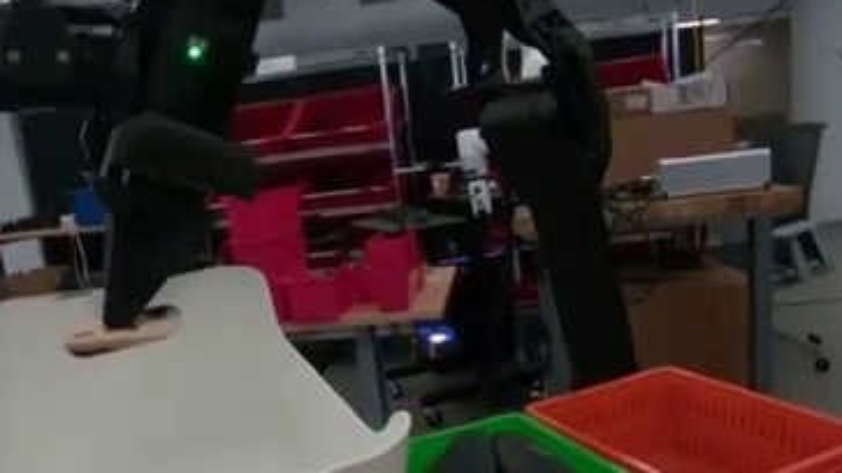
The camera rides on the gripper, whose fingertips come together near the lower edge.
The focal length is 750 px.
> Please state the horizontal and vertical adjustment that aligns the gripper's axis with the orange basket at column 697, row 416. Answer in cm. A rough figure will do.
right: 15 centimeters, down: 15 centimeters
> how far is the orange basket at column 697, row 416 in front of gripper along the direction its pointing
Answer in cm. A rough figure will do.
about 33 centimeters
